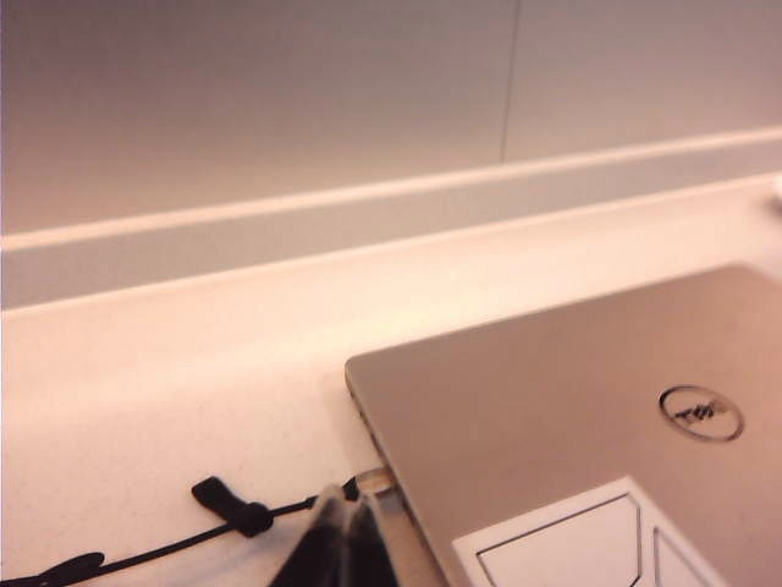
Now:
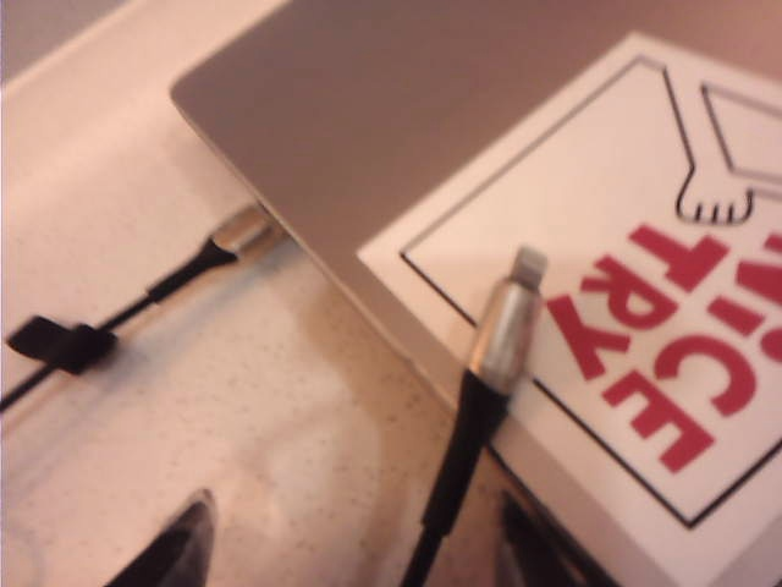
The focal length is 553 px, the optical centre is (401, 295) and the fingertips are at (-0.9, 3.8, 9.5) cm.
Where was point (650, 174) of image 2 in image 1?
[617, 568]
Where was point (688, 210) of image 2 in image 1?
out of view
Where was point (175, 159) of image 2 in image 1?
[325, 399]
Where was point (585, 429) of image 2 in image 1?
out of view
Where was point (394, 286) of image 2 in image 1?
[470, 574]
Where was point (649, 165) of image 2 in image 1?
[617, 563]
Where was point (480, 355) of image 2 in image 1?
out of view
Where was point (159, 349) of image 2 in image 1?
[293, 536]
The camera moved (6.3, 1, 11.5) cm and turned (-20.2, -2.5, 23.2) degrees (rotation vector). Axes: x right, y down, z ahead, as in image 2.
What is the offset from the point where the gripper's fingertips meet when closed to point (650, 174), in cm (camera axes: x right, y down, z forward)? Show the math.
Match in image 1: (617, 568)
Lens distortion: small
Corrected for the turn = (617, 568) rotated by (20.2, 2.5, -23.2) degrees = (676, 259)
Disparity in y = 259 − 174 = 85 px
Pixels from centre = 259 − 295 = -36 px
Depth = (focal length × move down − pixels from centre × move ahead) / disparity = (553 × 1 − (-36) × 11.5) / 85 = (553 − (-414)) / 85 = 967 / 85 = 11.4 cm
Right of the camera = (x − centre x) × depth / focal length = (650 − 401) × 11.4 / 553 = 5.1 cm
Down from the camera = (y − centre y) × depth / focal length = (174 − 295) × 11.4 / 553 = -2.5 cm
Offset = (right, down, depth) − fingertips = (5.1, -2.5, 11.4) − (-0.9, 3.8, 9.5) = (6.0, -6.3, 1.9) cm
Between the fingers? no
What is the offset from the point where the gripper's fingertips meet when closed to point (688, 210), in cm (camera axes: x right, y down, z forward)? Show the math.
Match in image 1: out of view, so can't triangulate
Depth ≈ 10.8 cm
Right of the camera = (x − centre x) × depth / focal length = (688 − 401) × 10.8 / 553 = 5.6 cm
Down from the camera = (y − centre y) × depth / focal length = (210 − 295) × 10.8 / 553 = -1.7 cm
Offset = (right, down, depth) − fingertips = (5.6, -1.7, 10.8) − (-0.9, 3.8, 9.5) = (6.5, -5.5, 1.3) cm
Between the fingers? no
